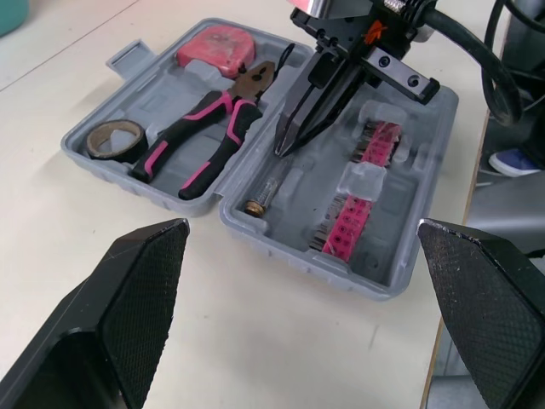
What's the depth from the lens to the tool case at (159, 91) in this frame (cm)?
28 cm
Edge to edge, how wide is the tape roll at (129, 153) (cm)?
4 cm
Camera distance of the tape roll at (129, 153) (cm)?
24 cm
